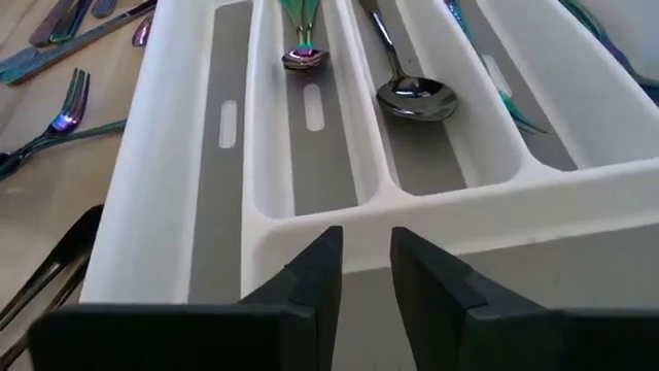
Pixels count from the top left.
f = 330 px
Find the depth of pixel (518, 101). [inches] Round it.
Roughly 8 in
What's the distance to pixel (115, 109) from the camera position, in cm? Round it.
Roughly 26 cm
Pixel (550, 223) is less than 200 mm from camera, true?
Yes
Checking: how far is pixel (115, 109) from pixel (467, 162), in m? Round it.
Roughly 0.26 m
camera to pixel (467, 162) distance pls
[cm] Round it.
Roughly 19 cm
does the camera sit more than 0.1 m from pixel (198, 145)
Yes
